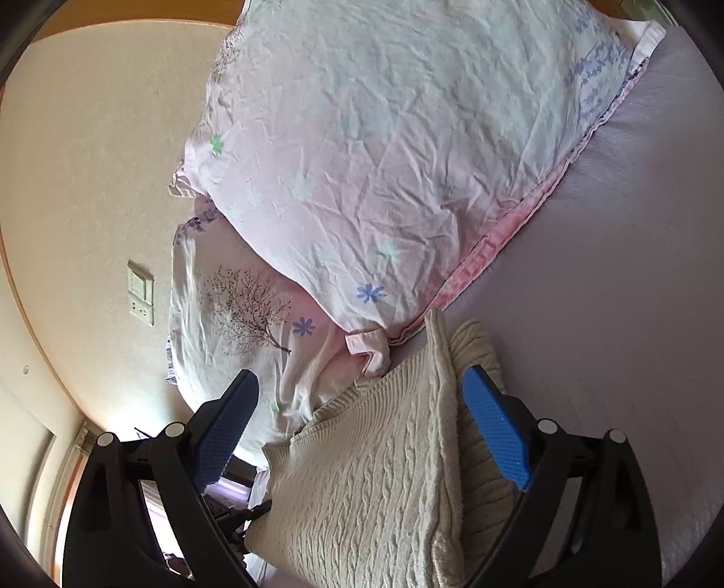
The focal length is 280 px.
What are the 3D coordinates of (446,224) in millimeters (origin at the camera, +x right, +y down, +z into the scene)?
(62, -51, 192)

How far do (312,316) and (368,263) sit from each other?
5.41 inches

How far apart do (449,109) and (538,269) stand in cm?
11.9

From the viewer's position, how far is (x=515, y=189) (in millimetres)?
174

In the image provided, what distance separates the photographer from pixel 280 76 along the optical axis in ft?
0.48

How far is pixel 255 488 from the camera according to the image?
23.13 inches

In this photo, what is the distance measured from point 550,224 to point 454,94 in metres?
0.11

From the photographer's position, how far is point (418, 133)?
14.8 centimetres

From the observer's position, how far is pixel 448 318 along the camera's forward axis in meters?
0.24

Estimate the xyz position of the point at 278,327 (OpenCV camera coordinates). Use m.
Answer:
(-0.100, 0.041, 0.328)

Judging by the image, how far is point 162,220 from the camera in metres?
0.41

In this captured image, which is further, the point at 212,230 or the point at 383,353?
the point at 212,230

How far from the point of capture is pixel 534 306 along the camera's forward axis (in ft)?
0.50

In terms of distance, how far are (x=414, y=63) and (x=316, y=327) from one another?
0.935ft

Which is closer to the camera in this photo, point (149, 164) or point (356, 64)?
point (356, 64)

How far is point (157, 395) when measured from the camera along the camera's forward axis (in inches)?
32.17

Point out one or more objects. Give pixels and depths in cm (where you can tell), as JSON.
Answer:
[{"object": "light switch", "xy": [141, 292], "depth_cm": 51.5}, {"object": "lilac sheet", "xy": [611, 281]}, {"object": "beige wall", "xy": [91, 181]}]

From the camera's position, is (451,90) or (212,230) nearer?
(451,90)
